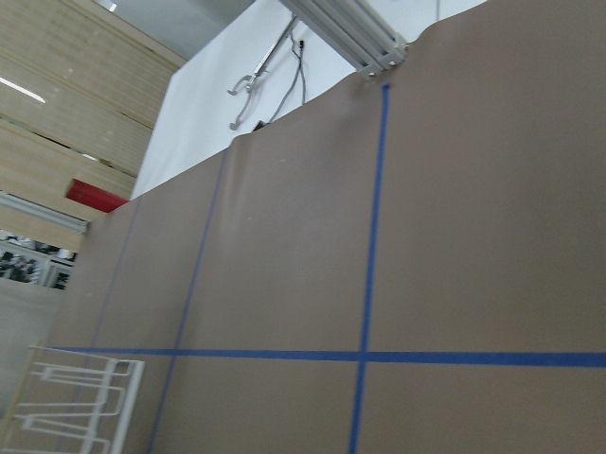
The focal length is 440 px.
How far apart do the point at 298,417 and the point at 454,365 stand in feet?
0.645

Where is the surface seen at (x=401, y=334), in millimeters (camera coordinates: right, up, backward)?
(96, -108, -431)

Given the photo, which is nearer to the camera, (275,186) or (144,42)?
(275,186)

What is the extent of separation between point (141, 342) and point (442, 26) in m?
0.741

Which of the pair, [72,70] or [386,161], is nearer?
[386,161]

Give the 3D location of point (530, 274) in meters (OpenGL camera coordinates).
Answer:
(0.189, -0.041, -0.362)

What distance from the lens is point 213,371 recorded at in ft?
2.091

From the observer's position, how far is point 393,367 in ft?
1.390

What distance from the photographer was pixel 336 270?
527mm

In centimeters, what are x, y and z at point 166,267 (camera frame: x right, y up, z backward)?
(-27.7, -8.5, -88.3)

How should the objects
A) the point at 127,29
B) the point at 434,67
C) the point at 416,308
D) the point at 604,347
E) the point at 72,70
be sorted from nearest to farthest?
the point at 604,347
the point at 416,308
the point at 434,67
the point at 72,70
the point at 127,29

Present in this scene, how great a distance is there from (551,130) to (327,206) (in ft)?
0.906

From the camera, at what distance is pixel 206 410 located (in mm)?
615

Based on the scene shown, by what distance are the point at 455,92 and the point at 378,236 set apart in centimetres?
18.4

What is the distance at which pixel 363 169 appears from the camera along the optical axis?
21.89 inches

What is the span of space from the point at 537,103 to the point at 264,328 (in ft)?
1.352

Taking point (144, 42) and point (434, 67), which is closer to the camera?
point (434, 67)

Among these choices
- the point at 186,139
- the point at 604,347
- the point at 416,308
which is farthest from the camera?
the point at 186,139

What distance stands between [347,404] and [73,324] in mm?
995

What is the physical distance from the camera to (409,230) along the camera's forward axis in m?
0.469

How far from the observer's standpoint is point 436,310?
0.412 metres

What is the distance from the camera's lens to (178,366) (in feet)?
2.334

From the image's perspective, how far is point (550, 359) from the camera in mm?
329
